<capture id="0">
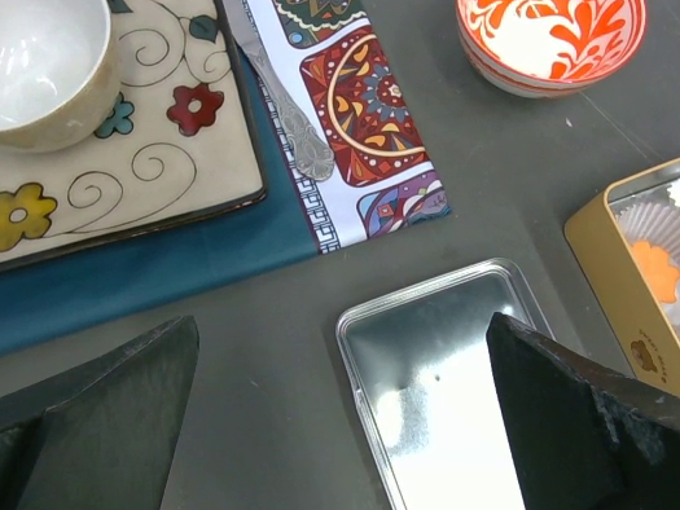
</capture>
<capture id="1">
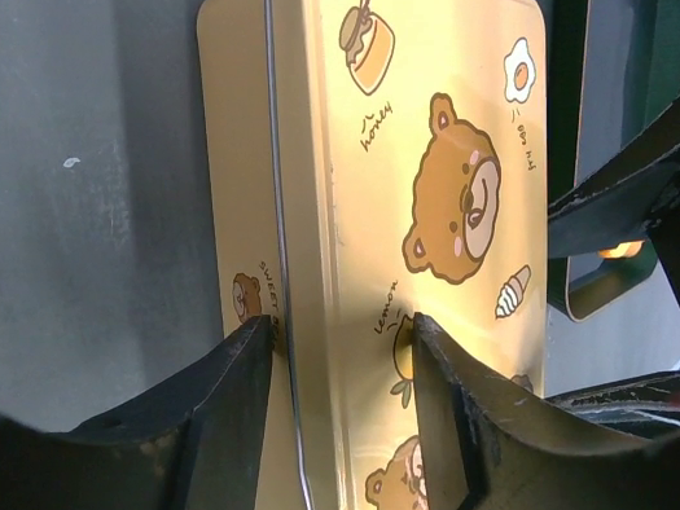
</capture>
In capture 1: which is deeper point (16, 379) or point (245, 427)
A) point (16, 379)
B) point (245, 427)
A) point (16, 379)
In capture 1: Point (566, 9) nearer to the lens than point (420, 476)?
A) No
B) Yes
A) No
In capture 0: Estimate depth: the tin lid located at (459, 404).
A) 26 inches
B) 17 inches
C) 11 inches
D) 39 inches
C) 11 inches
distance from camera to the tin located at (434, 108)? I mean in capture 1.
6 inches
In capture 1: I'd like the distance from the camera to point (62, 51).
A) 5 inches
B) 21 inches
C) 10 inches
A) 5 inches
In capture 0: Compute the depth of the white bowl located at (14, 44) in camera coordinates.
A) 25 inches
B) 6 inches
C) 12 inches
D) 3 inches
C) 12 inches
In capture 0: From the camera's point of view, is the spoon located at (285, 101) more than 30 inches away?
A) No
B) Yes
A) No
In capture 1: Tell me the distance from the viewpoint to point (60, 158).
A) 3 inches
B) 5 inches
B) 5 inches
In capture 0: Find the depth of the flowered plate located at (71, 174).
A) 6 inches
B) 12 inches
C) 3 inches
B) 12 inches
